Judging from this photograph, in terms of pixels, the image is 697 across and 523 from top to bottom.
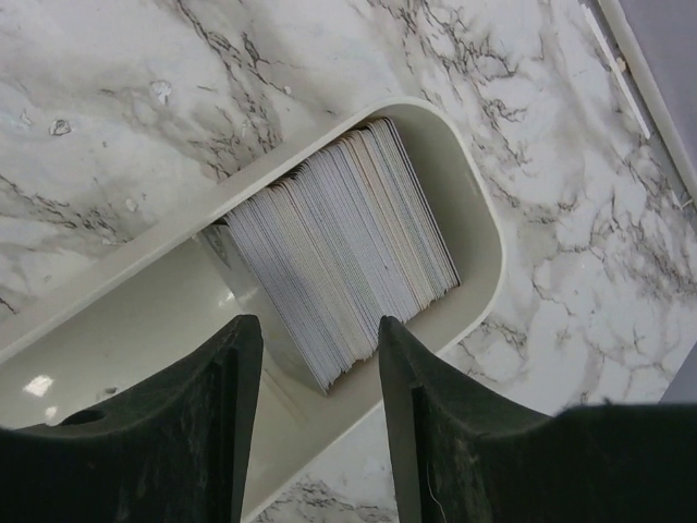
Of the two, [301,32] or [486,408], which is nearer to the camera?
[486,408]

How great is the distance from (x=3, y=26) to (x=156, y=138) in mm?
68

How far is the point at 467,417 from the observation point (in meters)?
0.070

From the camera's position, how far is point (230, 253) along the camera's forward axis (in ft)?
0.630

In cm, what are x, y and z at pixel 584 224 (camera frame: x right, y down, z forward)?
(16.9, -2.6, 34.4)

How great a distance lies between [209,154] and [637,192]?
0.322m

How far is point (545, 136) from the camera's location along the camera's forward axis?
1.035 ft

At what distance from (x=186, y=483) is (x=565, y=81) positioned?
336 mm

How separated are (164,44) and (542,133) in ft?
0.774

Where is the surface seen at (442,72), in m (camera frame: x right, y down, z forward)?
(0.054, -0.109, 0.274)

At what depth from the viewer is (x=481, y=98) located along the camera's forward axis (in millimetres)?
288

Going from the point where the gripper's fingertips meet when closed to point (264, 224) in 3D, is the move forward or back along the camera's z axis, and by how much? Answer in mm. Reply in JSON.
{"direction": "forward", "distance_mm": 30}

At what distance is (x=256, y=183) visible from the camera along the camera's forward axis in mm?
151

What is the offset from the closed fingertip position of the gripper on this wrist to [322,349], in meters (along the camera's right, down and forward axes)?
(-0.001, 0.017, 0.049)

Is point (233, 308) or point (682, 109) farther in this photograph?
point (682, 109)

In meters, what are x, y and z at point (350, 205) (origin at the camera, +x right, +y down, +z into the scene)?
(0.000, -0.023, 0.194)

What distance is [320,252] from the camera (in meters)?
0.191

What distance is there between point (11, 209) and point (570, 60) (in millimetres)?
334

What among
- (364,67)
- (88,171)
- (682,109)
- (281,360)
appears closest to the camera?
(88,171)

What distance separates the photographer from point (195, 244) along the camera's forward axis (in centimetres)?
22.2

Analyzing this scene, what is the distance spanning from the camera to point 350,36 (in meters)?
0.246

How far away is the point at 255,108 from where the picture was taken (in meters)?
0.229

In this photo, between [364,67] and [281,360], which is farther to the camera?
[364,67]

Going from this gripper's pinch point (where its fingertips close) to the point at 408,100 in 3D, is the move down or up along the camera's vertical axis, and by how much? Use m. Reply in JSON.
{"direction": "up", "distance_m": 0.081}

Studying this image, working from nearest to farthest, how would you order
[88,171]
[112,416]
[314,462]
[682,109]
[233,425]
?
1. [112,416]
2. [233,425]
3. [314,462]
4. [88,171]
5. [682,109]

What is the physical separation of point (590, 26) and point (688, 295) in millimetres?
247

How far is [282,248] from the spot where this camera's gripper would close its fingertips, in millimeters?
45
